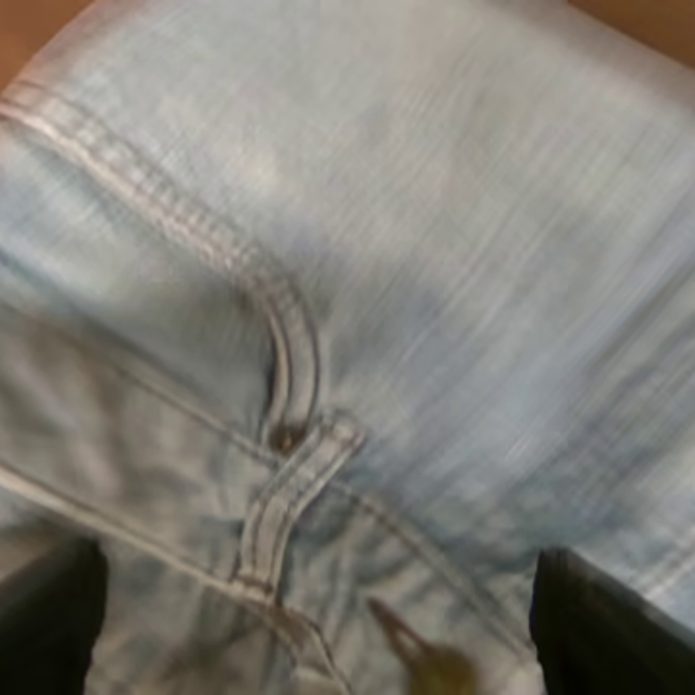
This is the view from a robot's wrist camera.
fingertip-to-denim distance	7 centimeters
